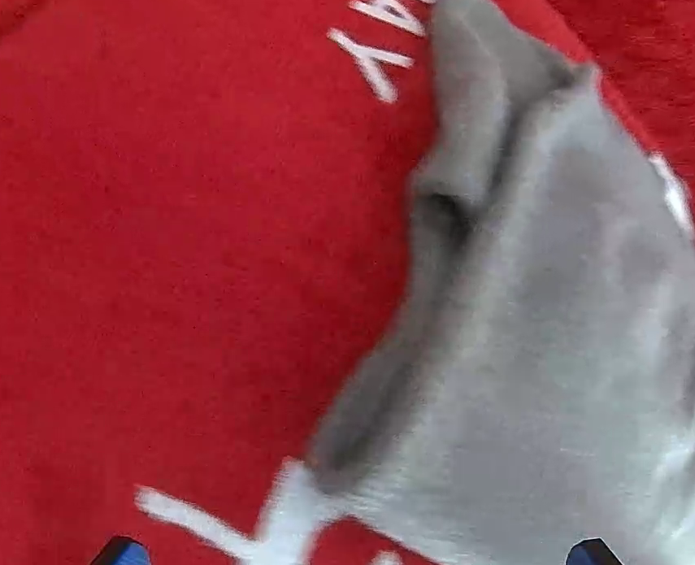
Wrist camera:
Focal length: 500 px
[request] Could you estimate how far the surface at (327, 0) is from the camera?
[reply] 0.191 m
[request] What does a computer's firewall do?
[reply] It monitors network traffic and blocks connections that its rules don't allow.
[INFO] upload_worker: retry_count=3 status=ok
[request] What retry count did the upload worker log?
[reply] The upload worker logged a retry count of 3.
[request] Which is farther away in this picture, the surface at (433, 2) or the surface at (335, 66)?
[reply] The surface at (433, 2)
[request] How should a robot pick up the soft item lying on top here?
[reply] Pinch a raised fold of the fabric gently and lift it slowly.
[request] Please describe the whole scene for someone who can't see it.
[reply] A crumpled piece of grey fabric lies on a red cloth surface with white lettering or markings on it. The fabric is folded along one side. Two dark and blue tips show at the bottom edge of the view.
[request] Tell me the distance from the camera to the small grey garment near (554, 329).
[reply] 0.181 m
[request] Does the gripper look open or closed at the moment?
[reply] It looks open, with its two tips well apart.
